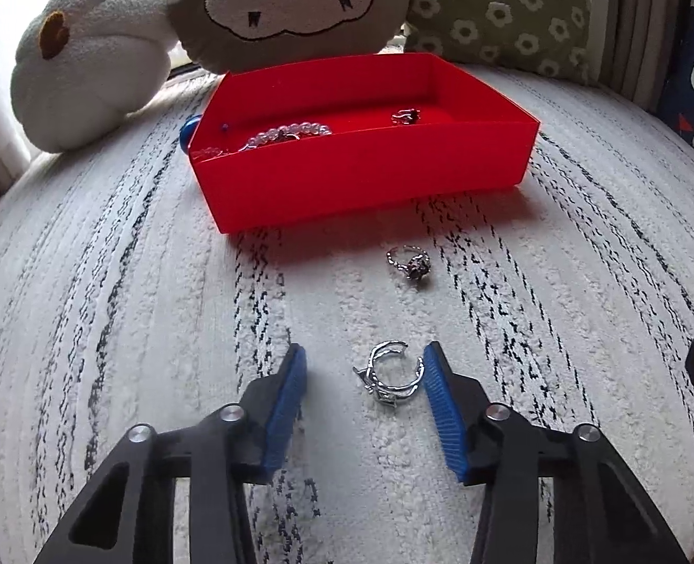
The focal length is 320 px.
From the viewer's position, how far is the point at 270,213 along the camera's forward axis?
6.74 inches

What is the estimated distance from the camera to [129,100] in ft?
1.096

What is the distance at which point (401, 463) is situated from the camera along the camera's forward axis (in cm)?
10.2

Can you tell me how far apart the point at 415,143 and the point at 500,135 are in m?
0.054

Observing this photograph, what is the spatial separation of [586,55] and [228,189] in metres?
0.636

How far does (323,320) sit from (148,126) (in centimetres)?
38.9

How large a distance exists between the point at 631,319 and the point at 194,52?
565mm

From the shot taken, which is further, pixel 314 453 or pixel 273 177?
pixel 273 177

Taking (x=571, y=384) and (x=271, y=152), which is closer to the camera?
(x=571, y=384)

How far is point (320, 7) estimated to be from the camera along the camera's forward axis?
0.298m

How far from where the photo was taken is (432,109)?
0.272 meters

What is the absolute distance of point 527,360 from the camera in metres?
0.122

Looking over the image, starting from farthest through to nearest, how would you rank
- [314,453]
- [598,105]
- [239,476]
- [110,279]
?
[598,105] → [110,279] → [314,453] → [239,476]

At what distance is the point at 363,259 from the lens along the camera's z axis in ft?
0.536

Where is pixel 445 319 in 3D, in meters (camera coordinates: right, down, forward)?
(0.044, 0.017, 0.139)

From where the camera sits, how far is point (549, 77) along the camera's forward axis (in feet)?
1.287

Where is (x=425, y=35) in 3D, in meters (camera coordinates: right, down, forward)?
(0.116, -0.374, 0.376)
